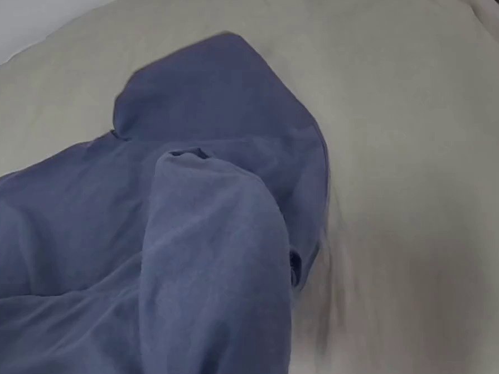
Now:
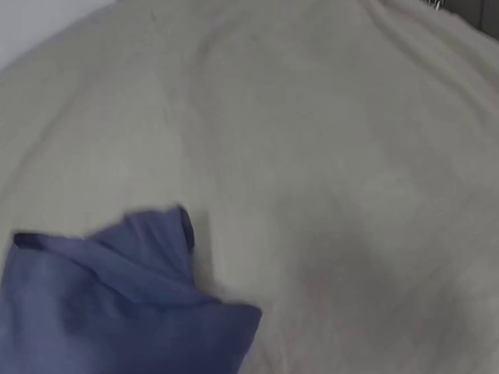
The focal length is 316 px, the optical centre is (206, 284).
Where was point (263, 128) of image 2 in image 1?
[428, 199]
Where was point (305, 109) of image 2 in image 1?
[468, 185]
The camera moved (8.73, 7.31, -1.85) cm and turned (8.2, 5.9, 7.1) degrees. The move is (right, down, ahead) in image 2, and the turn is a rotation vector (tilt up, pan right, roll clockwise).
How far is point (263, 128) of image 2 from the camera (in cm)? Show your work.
Same point in image 1: (428, 199)
Lens distortion: too large to triangulate
Depth by eye ≈ 22.9 cm
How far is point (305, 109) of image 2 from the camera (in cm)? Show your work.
Same point in image 1: (468, 185)
Lens distortion: too large to triangulate
Depth by eye ≈ 22.5 cm
